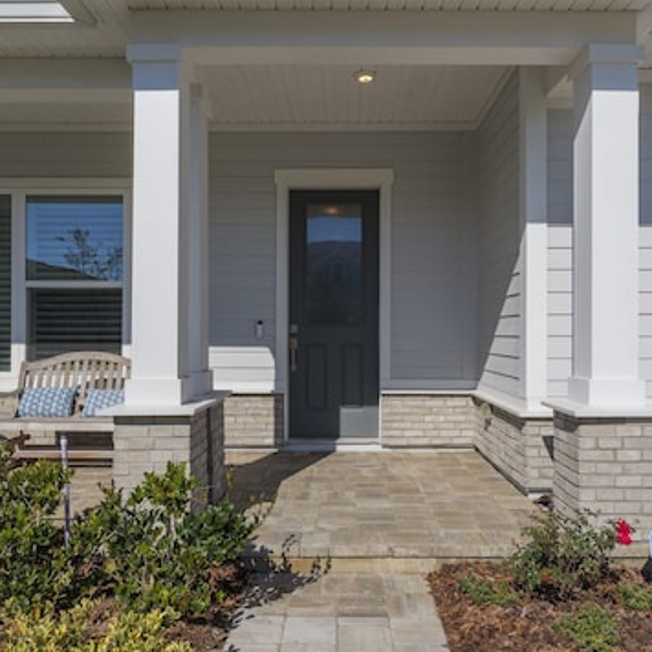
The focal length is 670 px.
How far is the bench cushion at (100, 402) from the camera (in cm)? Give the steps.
Opposite edges: (84, 402), (122, 402)
Actual size ≈ 29.8 cm
Size in the image = 122 - 84 = 38 px
Depth = focal length * actual size / size in the image = 670 * 29.8 / 38 = 525.4 cm
